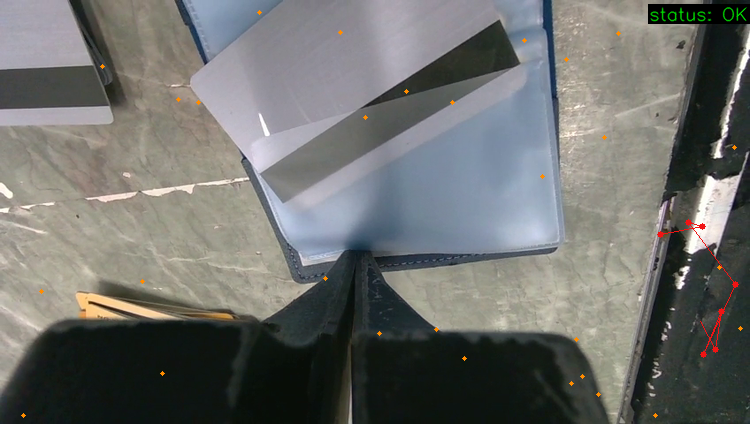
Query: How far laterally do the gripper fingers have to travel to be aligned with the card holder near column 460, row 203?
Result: 1.4 inches right
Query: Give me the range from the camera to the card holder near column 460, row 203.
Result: approx. 5.0 inches
